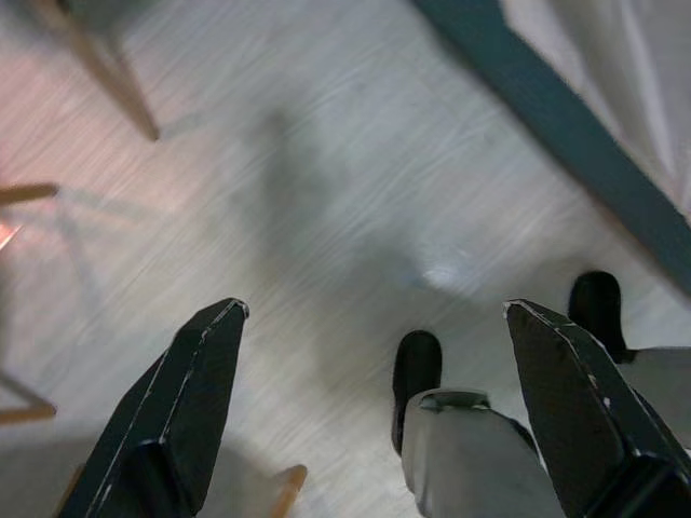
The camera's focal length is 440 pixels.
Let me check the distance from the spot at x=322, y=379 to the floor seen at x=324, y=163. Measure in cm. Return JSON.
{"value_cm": 33.0}
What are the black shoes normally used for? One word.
Walking
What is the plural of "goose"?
Geese
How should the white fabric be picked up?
Pinch a loose fold gently
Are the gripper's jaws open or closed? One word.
Open
